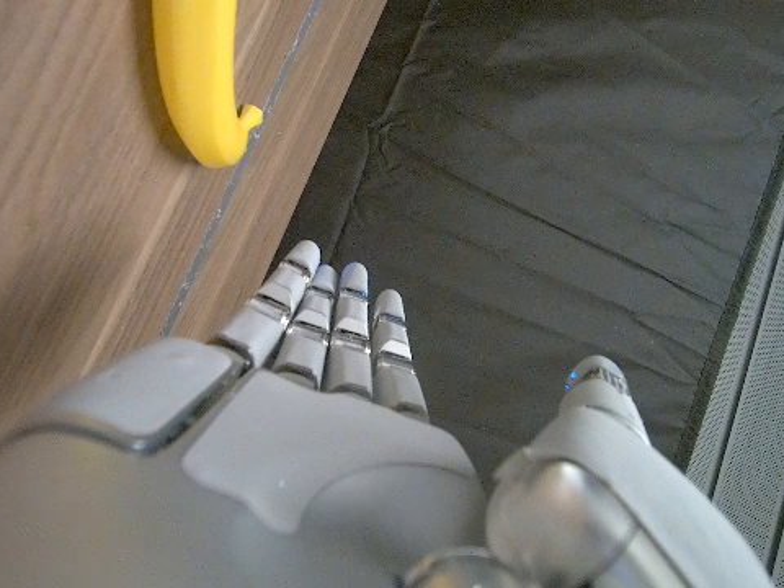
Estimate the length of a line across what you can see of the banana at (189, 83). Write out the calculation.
Real size ≈ 3.8 cm
Edge pixels: (160, 90), (233, 73)
Size in the image = sqrt((233 - 160)^2 + (90 - 73)^2) = 75 px
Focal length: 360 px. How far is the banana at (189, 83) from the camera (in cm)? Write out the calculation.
Distance = focal length * real size / size in the image = 360 * 3.8 / 75 = 18.2 cm
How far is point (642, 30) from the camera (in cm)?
69.7
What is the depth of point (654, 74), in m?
0.700
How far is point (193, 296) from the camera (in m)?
0.350
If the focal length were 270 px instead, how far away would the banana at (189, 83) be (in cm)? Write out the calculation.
Distance = focal length * real size / size in the image = 270 * 3.8 / 75 = 13.7 cm
